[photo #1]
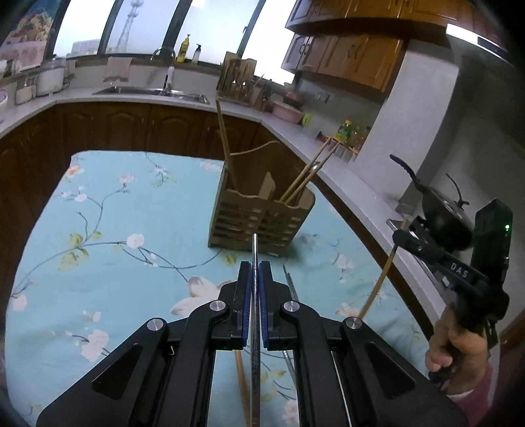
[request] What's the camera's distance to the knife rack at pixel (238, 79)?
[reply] 130.0 centimetres
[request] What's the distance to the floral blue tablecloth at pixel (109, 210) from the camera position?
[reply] 30.9 centimetres
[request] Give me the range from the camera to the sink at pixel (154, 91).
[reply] 116.7 centimetres
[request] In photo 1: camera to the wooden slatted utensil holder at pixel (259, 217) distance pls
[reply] 31.1 centimetres
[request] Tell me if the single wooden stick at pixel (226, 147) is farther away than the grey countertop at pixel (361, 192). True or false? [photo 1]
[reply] False
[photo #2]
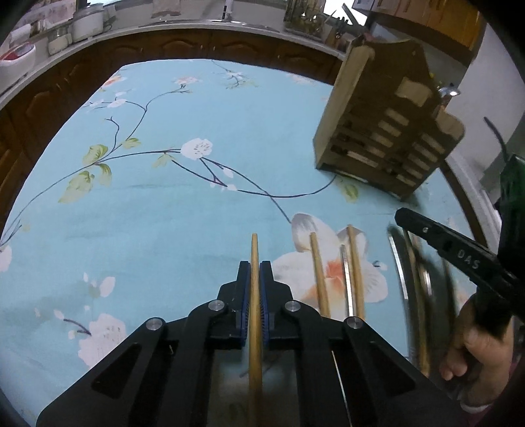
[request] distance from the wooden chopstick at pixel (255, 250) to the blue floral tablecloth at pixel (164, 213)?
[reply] 7.1 centimetres
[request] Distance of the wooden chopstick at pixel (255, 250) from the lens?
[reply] 13.0 centimetres
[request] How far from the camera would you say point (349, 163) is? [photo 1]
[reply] 97.4 centimetres
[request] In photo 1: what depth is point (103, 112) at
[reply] 84.6 centimetres
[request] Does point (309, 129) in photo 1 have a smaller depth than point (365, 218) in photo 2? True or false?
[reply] False
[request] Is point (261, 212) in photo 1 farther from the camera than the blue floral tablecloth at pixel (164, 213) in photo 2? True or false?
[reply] True
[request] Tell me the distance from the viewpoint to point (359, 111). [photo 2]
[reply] 14.3 centimetres
